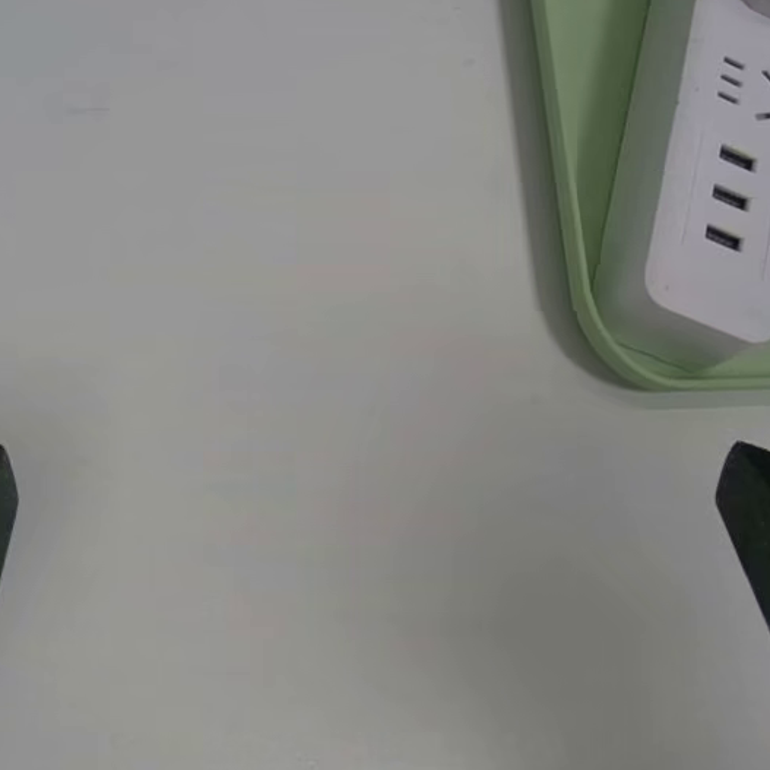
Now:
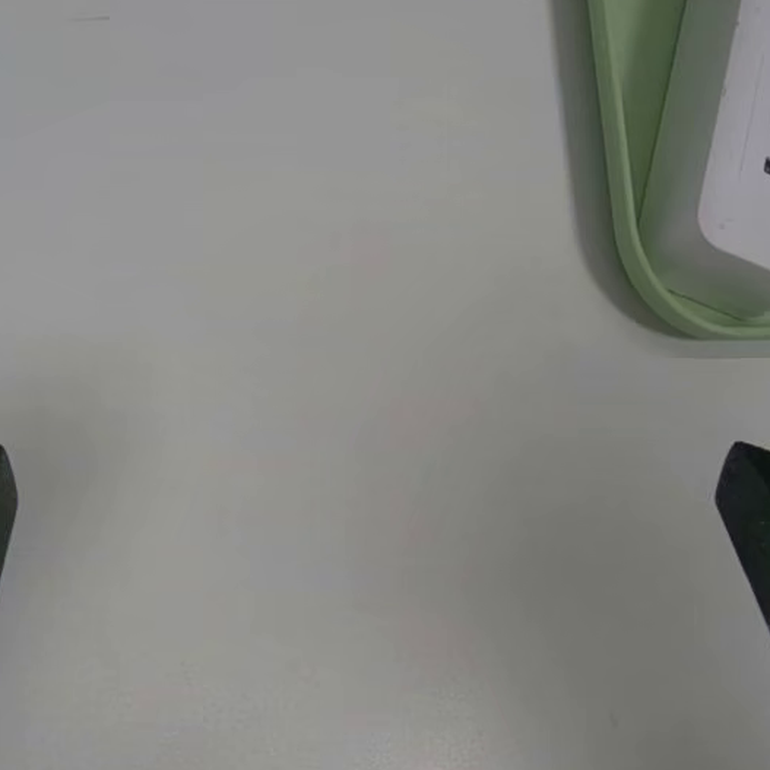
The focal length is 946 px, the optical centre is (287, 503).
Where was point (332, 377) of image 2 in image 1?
[308, 431]
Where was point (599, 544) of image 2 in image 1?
[563, 583]
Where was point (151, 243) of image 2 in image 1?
[139, 309]
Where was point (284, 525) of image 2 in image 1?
[264, 568]
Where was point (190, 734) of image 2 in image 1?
[177, 766]
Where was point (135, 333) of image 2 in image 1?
[124, 392]
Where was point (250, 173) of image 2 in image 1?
[231, 244]
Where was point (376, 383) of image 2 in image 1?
[349, 435]
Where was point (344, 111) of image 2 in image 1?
[317, 187]
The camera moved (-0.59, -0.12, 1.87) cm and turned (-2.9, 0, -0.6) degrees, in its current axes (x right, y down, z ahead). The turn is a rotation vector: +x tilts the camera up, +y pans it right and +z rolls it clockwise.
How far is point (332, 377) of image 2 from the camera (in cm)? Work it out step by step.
Match in image 1: (308, 431)
Lens distortion: small
With the camera's turn undone = (308, 431) rotated by (2.9, 0, 0.6) degrees = (309, 383)
Shift in x = 309 - 332 = -23 px
Pixels from centre = 309 - 287 = 22 px
Depth = (focal length · move right - pixels from centre · move ahead) / shift = (946 · (-0.59) - 22 · 1.87) / (-23) = (-558.14 - 41.14) / (-23) = -599.28 / (-23) = 26.1 cm
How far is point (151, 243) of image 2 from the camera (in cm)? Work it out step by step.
Match in image 1: (139, 309)
Lens distortion: small
With the camera's turn undone = (139, 309) rotated by (2.9, 0, 0.6) degrees = (140, 257)
Shift in y = 257 - 243 = 14 px
Pixels from centre = 257 - 503 = -246 px
Depth = (focal length · move down - pixels from centre · move ahead) / shift = (946 · (-0.12) - (-246) · 1.87) / 14 = (-113.52 - (-460.02)) / 14 = 346.5 / 14 = 24.8 cm
